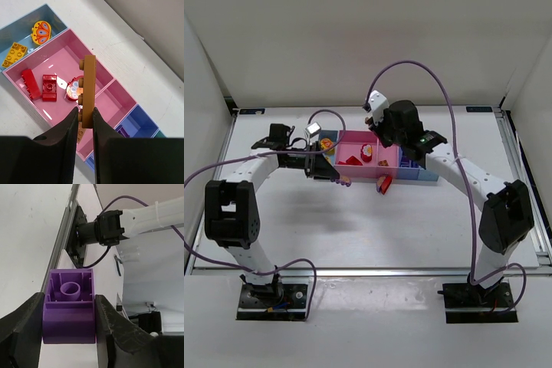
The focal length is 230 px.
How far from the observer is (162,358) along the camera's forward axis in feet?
0.12

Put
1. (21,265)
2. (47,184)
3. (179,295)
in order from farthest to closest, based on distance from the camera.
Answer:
1. (179,295)
2. (47,184)
3. (21,265)

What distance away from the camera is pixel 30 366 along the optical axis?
10.6cm

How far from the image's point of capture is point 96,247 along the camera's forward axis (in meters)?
0.83

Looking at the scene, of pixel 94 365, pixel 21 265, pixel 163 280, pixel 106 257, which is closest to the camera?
pixel 21 265

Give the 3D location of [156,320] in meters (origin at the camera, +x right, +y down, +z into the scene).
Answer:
(0.594, 0.407, 2.162)

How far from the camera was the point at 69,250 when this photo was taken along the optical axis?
1.951 feet

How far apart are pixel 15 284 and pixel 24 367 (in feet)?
1.04

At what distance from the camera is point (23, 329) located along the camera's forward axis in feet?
0.30

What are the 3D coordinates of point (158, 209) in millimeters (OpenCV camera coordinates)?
(152, -152, 531)

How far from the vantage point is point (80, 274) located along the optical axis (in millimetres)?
159

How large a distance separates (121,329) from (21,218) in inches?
15.24

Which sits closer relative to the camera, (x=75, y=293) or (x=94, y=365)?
(x=75, y=293)

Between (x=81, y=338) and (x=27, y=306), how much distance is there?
3.7cm

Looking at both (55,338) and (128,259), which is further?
(128,259)

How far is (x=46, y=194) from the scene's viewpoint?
0.53 m

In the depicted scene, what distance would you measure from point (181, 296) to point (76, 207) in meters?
2.01

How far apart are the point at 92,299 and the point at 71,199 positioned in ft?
1.90

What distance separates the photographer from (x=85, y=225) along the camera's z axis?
25.27 inches

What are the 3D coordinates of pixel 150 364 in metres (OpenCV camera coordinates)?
(0.011, 0.016, 0.043)

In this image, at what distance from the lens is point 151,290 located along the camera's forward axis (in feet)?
7.99

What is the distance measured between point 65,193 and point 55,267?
0.756 feet

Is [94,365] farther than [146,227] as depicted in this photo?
Yes
